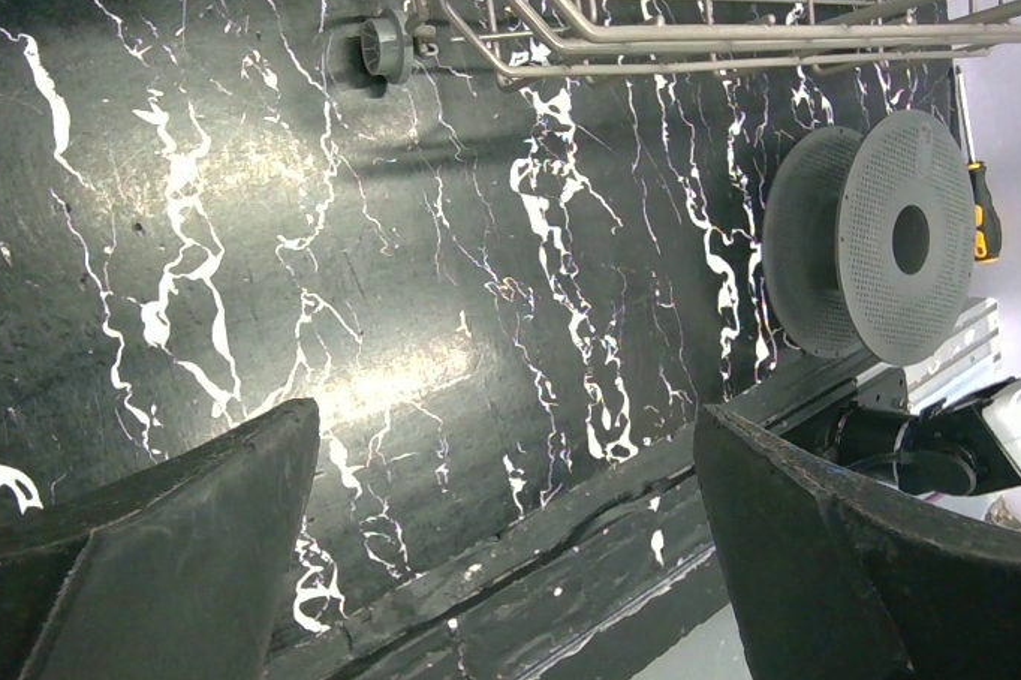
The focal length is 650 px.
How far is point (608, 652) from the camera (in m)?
0.456
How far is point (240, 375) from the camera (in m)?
0.320
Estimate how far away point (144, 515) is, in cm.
8.1
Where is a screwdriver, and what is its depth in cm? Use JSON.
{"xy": [990, 243], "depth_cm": 65.8}
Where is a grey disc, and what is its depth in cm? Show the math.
Position in the image: (906, 208)
Opposite edges: (905, 111), (905, 364)
Apparent size = 364 - 111 = 253 px
Real size ≈ 19.5 cm
Depth = focal length * real size / apparent size = 650 * 19.5 / 253 = 50.1 cm
